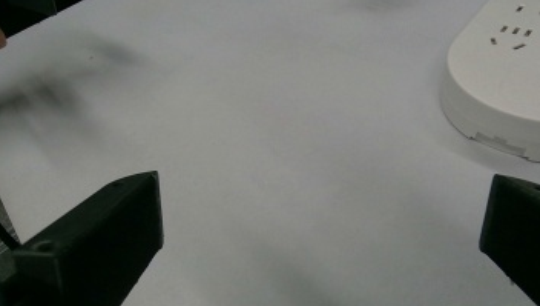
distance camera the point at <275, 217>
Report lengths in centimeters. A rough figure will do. 19 cm from the camera.
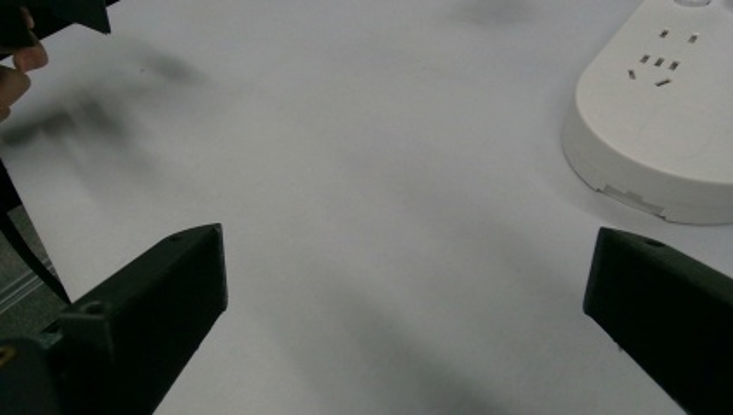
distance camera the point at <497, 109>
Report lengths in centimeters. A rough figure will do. 23 cm from the camera.
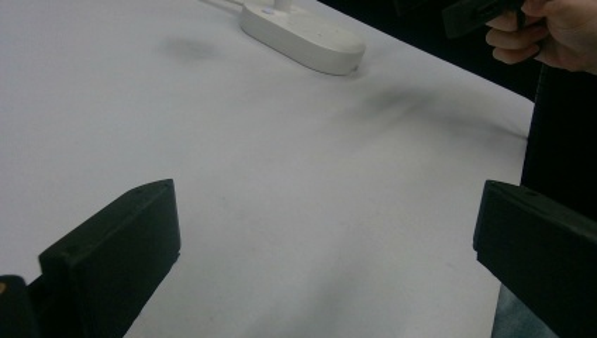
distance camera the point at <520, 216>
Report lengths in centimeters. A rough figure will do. 8 cm from the camera.
